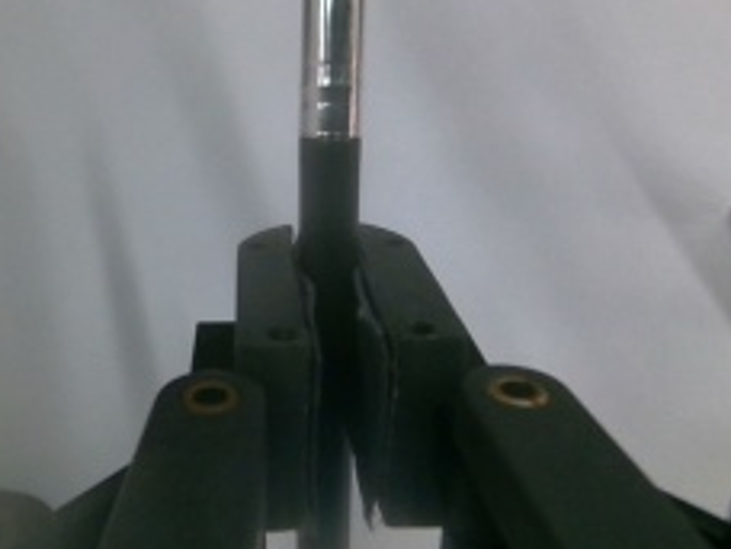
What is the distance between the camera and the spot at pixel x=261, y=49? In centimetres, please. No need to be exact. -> It's roughly 23 cm from the lens.
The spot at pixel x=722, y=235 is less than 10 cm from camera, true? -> no
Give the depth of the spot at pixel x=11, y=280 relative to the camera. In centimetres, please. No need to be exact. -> It's roughly 17 cm from the lens.
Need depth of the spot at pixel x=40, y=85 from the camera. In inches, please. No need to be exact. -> I'd estimate 8 in.
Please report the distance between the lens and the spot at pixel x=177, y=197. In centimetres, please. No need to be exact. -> 20 cm or so.
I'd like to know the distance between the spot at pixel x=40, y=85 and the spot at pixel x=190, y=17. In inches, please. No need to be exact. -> Close to 2 in.
